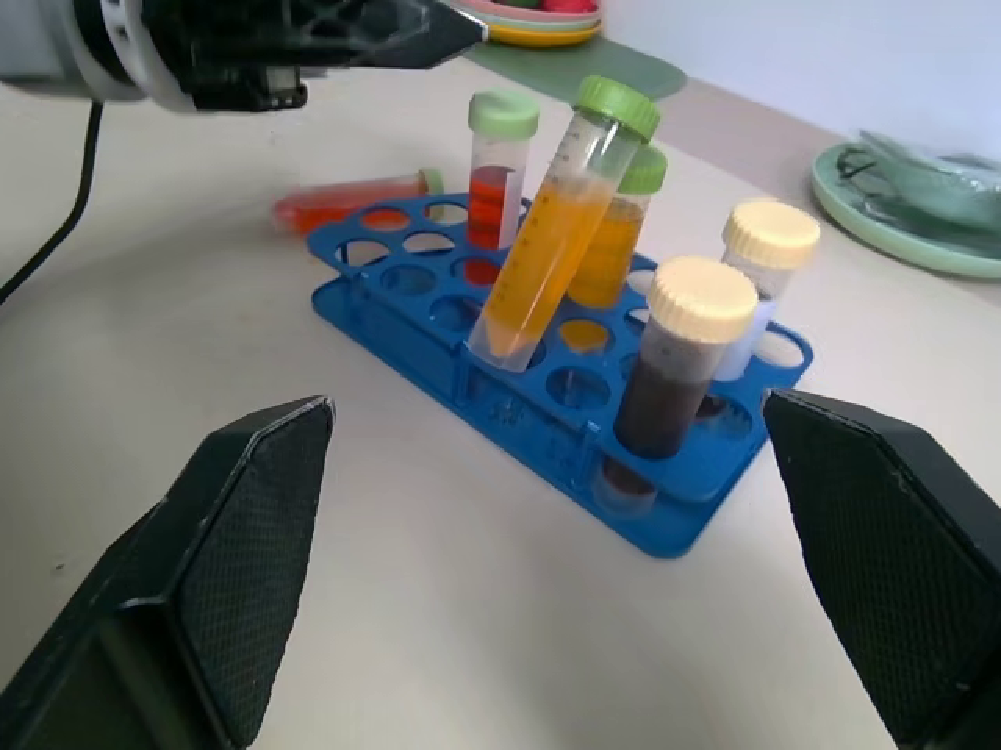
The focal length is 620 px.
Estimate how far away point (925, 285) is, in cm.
43.4
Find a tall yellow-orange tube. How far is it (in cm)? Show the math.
Location: (551, 235)
Opposite edges: (501, 369), (627, 88)
Apparent size = √((627 - 501)² + (369 - 88)²) = 308 px
Real size ≈ 12.0 cm
Depth = focal length · real size / apparent size = 620 · 12.0 / 308 = 24.2 cm
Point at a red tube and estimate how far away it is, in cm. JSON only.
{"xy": [493, 177], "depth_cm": 30.8}
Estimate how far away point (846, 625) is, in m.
0.08
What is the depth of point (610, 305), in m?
0.31
